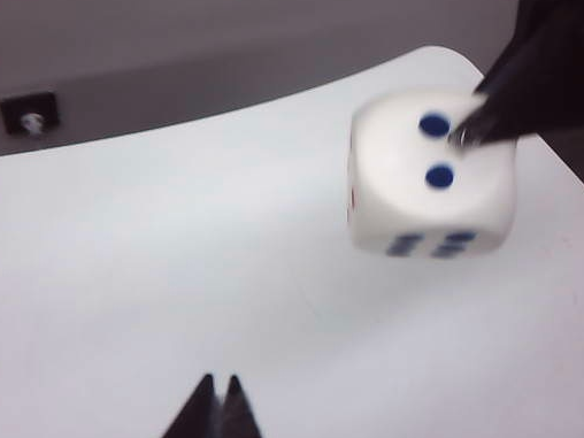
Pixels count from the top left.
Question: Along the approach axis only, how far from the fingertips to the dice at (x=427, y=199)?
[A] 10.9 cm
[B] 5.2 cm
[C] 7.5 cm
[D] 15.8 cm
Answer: D

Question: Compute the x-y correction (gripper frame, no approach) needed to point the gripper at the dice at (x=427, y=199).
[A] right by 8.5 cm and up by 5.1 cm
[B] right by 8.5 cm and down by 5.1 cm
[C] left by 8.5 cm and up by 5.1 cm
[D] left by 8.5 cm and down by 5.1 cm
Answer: B

